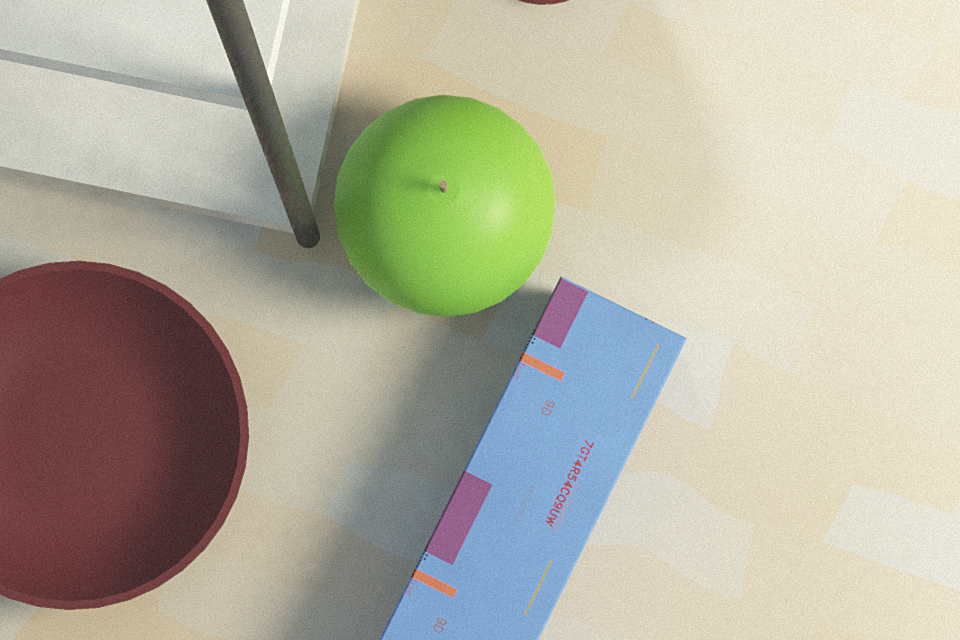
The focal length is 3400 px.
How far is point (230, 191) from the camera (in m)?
1.162
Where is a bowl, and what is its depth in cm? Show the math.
Location: (110, 434)
Edge pixels: (124, 268), (124, 601)
Apparent size = 601 - 268 = 333 px
Physical size ≈ 11.2 cm
Distance = focal length × physical size / apparent size = 3400 × 11.2 / 333 = 114.4 cm
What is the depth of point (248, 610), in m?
1.162
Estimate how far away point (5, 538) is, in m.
1.155
